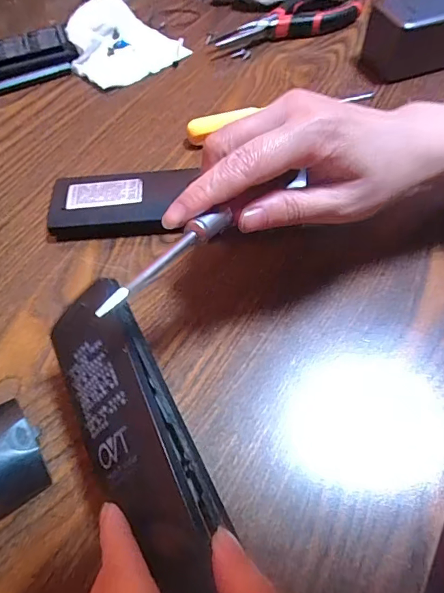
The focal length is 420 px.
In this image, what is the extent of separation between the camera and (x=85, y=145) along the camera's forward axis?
0.35 metres

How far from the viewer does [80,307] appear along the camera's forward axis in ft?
0.64

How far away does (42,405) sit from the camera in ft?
0.77

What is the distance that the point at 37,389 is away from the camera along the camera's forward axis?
0.787ft

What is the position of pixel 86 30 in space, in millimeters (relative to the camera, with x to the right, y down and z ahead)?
(-135, -264, 405)

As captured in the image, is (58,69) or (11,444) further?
(58,69)

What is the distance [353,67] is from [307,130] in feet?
0.92

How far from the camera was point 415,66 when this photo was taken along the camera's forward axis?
38.3 centimetres

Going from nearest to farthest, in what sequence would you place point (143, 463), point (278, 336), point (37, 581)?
1. point (143, 463)
2. point (37, 581)
3. point (278, 336)

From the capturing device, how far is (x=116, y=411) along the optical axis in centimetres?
17.6

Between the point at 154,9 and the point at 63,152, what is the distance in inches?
9.35

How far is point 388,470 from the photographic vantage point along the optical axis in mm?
217

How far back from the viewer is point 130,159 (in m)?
0.34

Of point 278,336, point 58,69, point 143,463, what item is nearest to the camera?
point 143,463

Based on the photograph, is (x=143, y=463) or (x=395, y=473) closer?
(x=143, y=463)

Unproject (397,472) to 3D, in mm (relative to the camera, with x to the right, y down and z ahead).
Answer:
(86, 87, 217)

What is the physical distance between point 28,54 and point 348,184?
14.39 inches

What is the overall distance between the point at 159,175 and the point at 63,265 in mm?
97

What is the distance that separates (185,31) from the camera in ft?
1.46

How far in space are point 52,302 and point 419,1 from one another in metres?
0.39

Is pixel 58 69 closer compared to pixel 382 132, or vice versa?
pixel 382 132

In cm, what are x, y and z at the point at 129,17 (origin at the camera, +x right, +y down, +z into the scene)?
(-10.0, -29.9, 44.0)

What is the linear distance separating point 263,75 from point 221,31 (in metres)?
0.09
